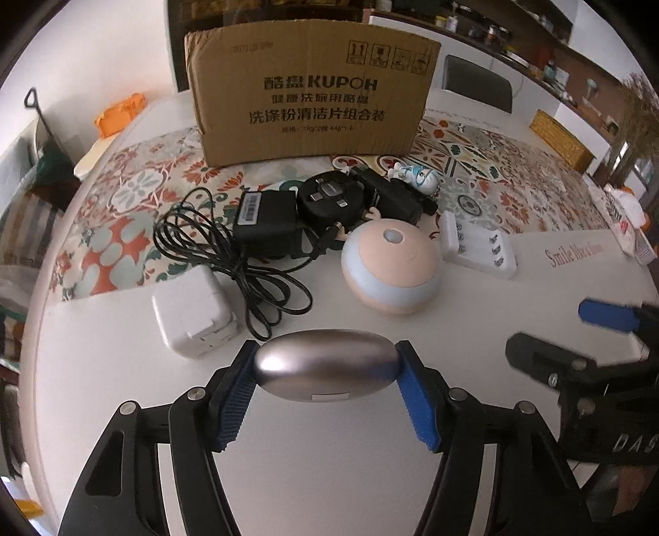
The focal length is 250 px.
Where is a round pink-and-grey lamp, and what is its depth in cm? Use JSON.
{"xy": [391, 268], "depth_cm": 14.7}
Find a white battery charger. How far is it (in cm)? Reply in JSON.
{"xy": [477, 245], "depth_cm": 20.0}
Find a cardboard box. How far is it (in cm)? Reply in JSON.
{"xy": [309, 90], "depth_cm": 17.7}
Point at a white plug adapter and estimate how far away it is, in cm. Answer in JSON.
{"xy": [193, 315], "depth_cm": 12.5}
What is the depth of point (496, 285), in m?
0.19
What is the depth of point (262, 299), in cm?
14.7
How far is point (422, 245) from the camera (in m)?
0.16
